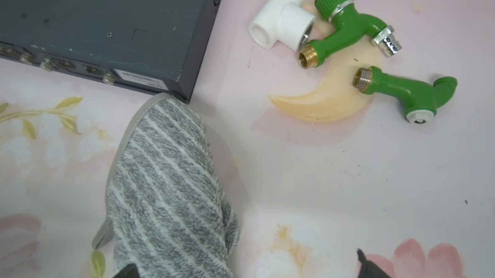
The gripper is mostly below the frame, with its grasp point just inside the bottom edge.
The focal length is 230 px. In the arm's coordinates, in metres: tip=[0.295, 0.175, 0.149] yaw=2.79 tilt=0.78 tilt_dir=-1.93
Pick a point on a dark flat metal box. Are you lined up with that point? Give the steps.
Dark flat metal box: at (63, 15)
Going straight down, the gripper lands at: (247, 247)
Gap right in the image ≈ -0.192 m
Gap up in the image ≈ 0.210 m
Image right, in the arm's axes = (cos(yaw), sin(yaw)) = (cos(2.79), sin(2.79)) = (-0.939, 0.344)
Image up, in the arm's axes = (-sin(yaw), cos(yaw)) = (-0.344, -0.939)
Move = gap right × image right + gap up × image up = -0.192 × (-0.939, 0.344) + 0.210 × (-0.344, -0.939) = (0.108, -0.263) m
Goal = tip + move = (0.295, 0.175) + (0.108, -0.263) = (0.403, -0.088) m
Distance to move = √(0.108² + (-0.263)²) = 0.284 m
Lined up (within 0.02 m)? 0.284 ≥ 0.02, so no
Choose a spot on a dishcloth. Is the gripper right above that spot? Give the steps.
Dishcloth: at (170, 192)
Going straight down, the gripper lands at: (247, 247)
Gap right in the image ≈ -0.061 m
Gap up in the image ≈ 0.042 m
Image right, in the arm's axes = (cos(yaw), sin(yaw)) = (cos(2.79), sin(2.79)) = (-0.939, 0.344)
Image up, in the arm's axes = (-sin(yaw), cos(yaw)) = (-0.344, -0.939)
Move = gap right × image right + gap up × image up = -0.061 × (-0.939, 0.344) + 0.042 × (-0.344, -0.939) = (0.043, -0.060) m
Goal = tip + move = (0.295, 0.175) + (0.043, -0.060) = (0.338, 0.115) m
Distance to move = √(0.043² + (-0.060)²) = 0.074 m
Lined up (within 0.02 m)? 0.074 ≥ 0.02, so no
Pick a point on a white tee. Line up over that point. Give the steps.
White tee: at (280, 23)
Going straight down, the gripper lands at: (247, 247)
Gap right in the image ≈ 0.033 m
Gap up in the image ≈ 0.211 m
Image right, in the arm's axes = (cos(yaw), sin(yaw)) = (cos(2.79), sin(2.79)) = (-0.939, 0.344)
Image up, in the arm's axes = (-sin(yaw), cos(yaw)) = (-0.344, -0.939)
Move = gap right × image right + gap up × image up = 0.033 × (-0.939, 0.344) + 0.211 × (-0.344, -0.939) = (-0.104, -0.187) m
Goal = tip + move = (0.295, 0.175) + (-0.104, -0.187) = (0.191, -0.012) m
Distance to move = √((-0.104)² + (-0.187)²) = 0.214 m
Already lined up (within 0.02 m)? 0.214 ≥ 0.02, so no
